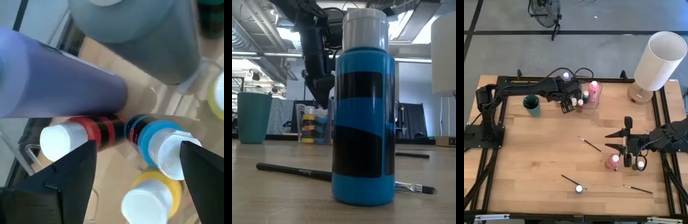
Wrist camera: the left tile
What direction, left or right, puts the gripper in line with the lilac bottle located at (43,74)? left
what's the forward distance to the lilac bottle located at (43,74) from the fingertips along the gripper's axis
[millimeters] 12 mm
